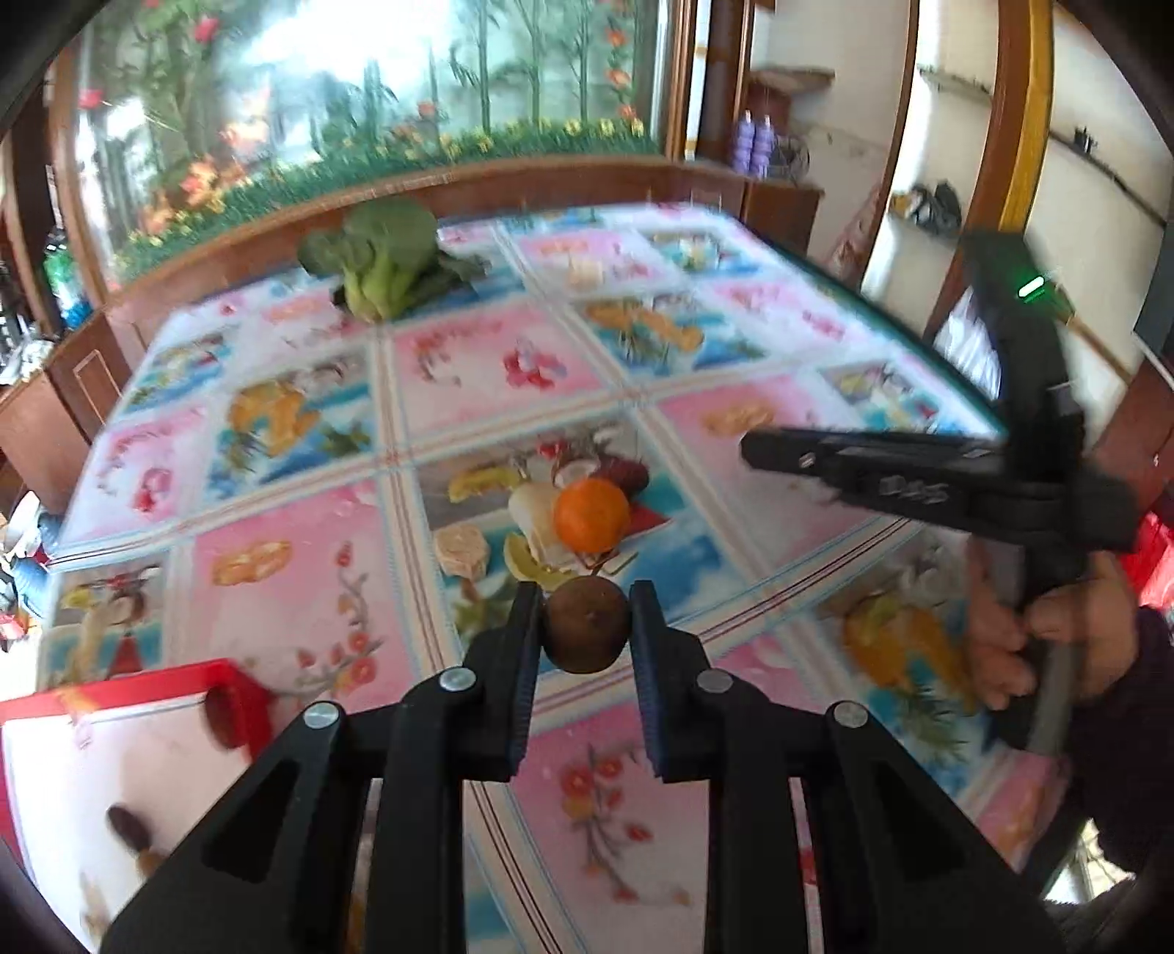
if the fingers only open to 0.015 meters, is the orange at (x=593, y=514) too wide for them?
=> Yes.
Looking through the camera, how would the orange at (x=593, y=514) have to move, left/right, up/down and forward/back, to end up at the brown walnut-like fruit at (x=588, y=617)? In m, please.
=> 0.003 to the left, 0.018 down and 0.086 back
